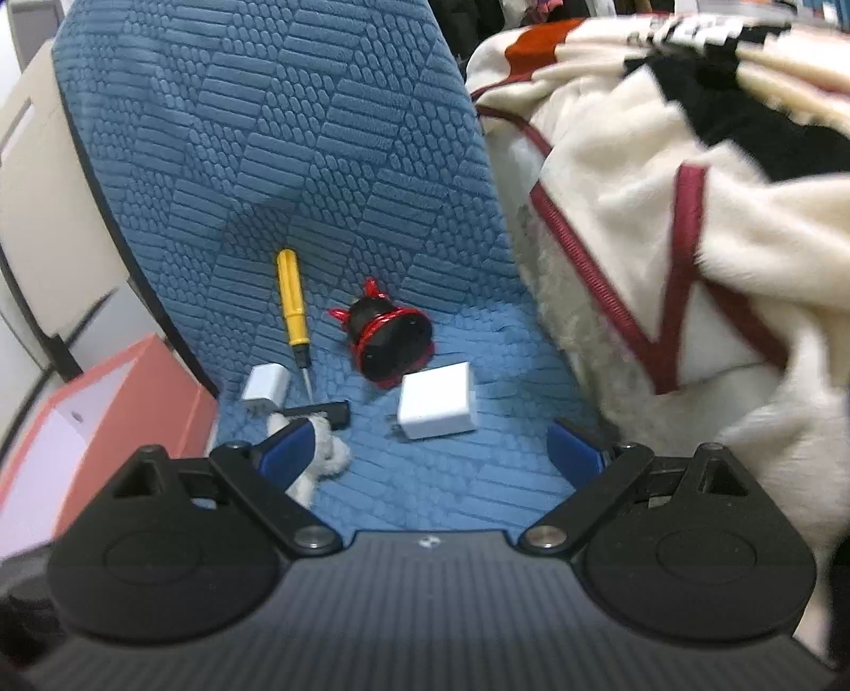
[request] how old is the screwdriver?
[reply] can't tell from the photo
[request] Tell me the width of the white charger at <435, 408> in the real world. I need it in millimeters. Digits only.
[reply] 59
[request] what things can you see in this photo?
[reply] a screwdriver, a black and red object, some small white blocks, a black stick-like item, a fuzzy white thing, a pink box, a blue textured cloth and a patterned blanket.
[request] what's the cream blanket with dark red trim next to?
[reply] the blue textured cloth
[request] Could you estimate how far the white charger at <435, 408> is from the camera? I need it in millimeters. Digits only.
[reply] 287
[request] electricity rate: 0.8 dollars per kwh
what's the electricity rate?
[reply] 0.8 dollars per kwh
